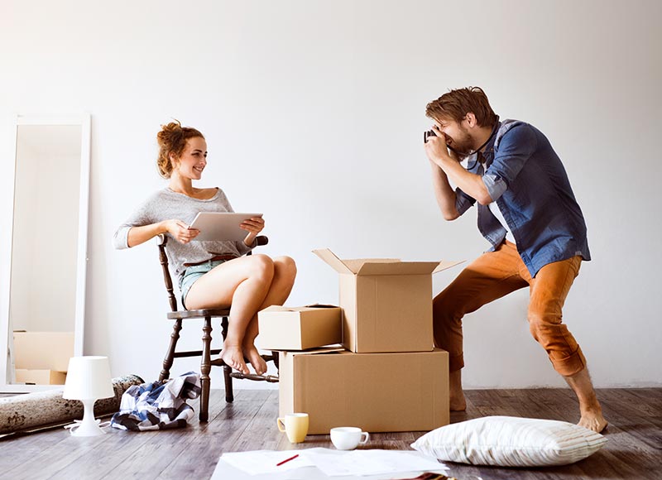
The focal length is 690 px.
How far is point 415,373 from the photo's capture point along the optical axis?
2.29m

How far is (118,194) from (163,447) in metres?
1.87

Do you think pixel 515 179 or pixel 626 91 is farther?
pixel 626 91

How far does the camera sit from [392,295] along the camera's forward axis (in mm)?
2307

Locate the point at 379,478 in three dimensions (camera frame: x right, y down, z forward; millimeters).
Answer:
(114, 561, 1628)

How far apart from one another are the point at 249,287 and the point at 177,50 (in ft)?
5.50

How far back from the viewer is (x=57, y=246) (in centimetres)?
361

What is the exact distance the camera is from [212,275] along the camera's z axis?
272 cm

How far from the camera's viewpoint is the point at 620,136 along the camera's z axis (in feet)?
11.8

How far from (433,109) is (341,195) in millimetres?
1096

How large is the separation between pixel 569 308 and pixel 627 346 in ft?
1.12

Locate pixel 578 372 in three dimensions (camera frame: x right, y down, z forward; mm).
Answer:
(804, 428, 2248)

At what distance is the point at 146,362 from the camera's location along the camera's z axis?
353 cm

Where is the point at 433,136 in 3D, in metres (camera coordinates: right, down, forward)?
(0.37, -0.38, 2.54)

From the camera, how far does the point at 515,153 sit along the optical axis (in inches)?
91.4

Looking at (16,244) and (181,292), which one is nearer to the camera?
(181,292)

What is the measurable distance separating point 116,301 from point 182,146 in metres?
1.03

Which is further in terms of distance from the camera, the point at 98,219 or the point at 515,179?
the point at 98,219

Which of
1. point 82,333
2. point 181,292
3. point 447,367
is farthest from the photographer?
point 82,333

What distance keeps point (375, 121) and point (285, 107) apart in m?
0.47

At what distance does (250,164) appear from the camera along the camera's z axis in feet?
11.8

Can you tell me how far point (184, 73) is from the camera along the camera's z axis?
3.66m

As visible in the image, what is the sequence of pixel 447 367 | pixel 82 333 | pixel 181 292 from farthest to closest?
pixel 82 333 → pixel 181 292 → pixel 447 367
